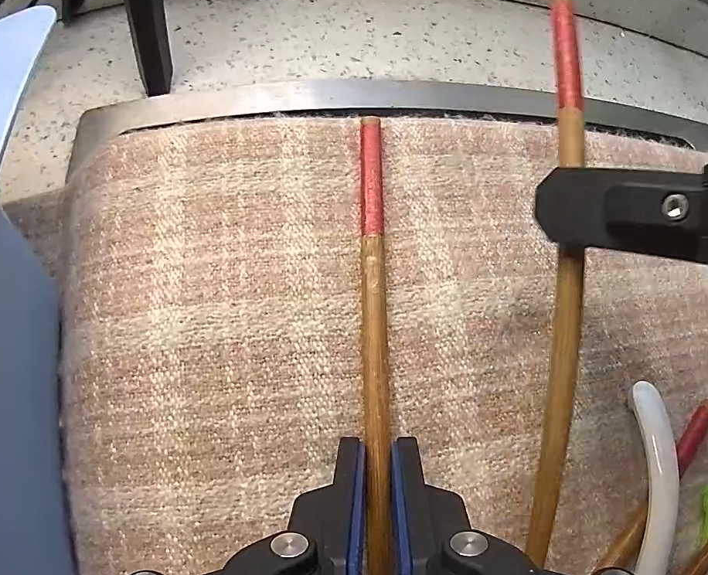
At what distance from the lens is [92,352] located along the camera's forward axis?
0.12 metres

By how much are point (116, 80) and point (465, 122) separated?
0.17 metres

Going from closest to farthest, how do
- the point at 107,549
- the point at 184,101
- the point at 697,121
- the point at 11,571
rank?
the point at 11,571, the point at 107,549, the point at 184,101, the point at 697,121

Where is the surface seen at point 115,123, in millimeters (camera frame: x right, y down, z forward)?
(-111, -78, 193)

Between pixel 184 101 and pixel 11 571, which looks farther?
pixel 184 101

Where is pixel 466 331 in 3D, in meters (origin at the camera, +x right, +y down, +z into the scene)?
(0.032, 0.013, 0.134)

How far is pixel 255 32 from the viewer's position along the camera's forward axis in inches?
8.94

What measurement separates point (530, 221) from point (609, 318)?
42mm

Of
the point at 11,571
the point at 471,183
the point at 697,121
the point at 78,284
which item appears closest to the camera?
the point at 11,571

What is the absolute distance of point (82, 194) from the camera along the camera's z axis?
0.464ft

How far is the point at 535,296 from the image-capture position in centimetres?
14.1

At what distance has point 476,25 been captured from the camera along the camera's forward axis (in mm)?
252

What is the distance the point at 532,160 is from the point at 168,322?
13.4cm

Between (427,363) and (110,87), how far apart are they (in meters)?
0.20

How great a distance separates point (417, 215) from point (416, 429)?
0.07m

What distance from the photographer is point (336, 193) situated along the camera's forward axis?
146mm

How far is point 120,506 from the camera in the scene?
10.6 cm

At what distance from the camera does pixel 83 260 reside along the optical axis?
132 millimetres

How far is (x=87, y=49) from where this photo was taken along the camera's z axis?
215mm

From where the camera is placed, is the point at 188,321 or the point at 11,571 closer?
the point at 11,571

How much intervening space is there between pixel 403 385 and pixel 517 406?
0.114 feet

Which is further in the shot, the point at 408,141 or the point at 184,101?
the point at 184,101

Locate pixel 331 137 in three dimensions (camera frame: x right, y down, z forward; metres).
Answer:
(-0.008, -0.050, 0.152)
